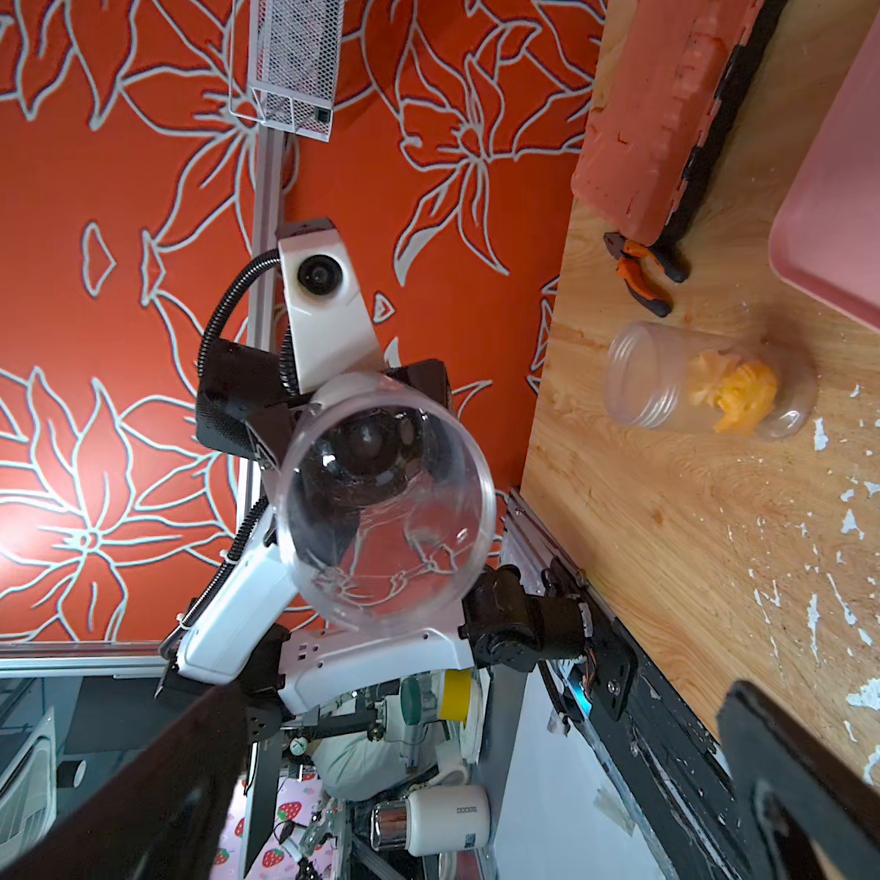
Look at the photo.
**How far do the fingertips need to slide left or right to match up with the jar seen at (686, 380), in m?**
0.121 to the right

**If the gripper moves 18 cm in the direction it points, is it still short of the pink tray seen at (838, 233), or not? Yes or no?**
Yes.

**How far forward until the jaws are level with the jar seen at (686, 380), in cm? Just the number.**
21.9

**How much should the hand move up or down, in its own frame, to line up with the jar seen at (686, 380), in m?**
0.021 down

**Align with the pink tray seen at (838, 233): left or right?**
right

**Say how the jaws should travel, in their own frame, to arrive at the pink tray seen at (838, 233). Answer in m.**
0.227 to the right, then 0.051 up, then 0.277 forward

